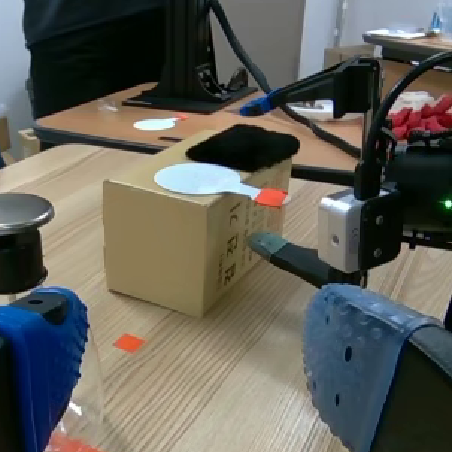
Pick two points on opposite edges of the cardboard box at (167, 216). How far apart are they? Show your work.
Physical size: about 13.4 cm
Endpoints: (127, 172), (231, 287)
Apparent size = sqrt((231 - 127)^2 + (287 - 172)^2) = 155 px
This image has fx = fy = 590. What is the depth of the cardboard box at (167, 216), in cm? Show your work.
Depth = focal length * physical size / apparent size = 590 * 13.4 / 155 = 51.0 cm
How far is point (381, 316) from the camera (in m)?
0.110
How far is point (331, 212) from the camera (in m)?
0.358
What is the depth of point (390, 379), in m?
0.107
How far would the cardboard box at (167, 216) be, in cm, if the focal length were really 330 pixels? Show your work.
Depth = focal length * physical size / apparent size = 330 * 13.4 / 155 = 28.5 cm
